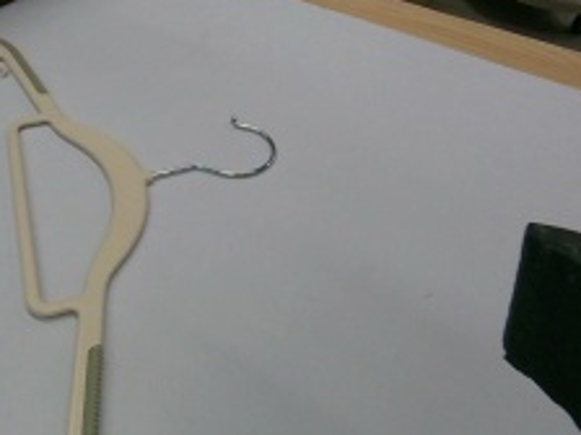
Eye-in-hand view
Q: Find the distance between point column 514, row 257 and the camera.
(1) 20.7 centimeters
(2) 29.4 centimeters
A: 2
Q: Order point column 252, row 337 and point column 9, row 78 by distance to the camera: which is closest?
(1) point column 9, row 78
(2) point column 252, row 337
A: 2
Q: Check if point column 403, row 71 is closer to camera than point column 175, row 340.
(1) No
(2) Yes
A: 1
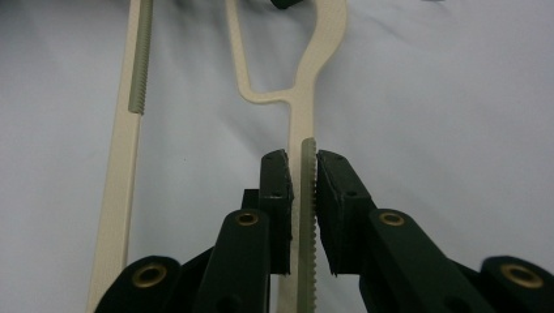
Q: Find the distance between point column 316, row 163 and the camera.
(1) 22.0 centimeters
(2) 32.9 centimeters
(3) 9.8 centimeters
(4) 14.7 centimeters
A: 3
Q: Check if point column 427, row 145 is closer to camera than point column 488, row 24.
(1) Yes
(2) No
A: 1
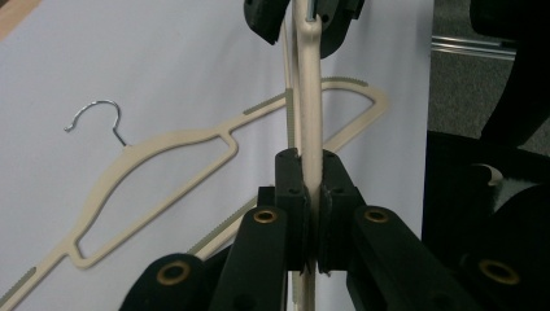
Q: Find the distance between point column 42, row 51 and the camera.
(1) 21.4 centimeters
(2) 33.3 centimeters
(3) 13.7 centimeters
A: 2
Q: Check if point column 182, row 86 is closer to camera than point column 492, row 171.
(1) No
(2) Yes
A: 2
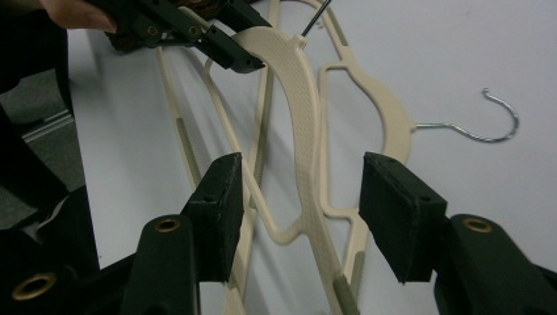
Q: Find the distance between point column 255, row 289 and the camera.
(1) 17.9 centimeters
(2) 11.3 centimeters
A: 1
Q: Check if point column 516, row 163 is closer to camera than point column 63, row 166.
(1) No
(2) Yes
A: 2
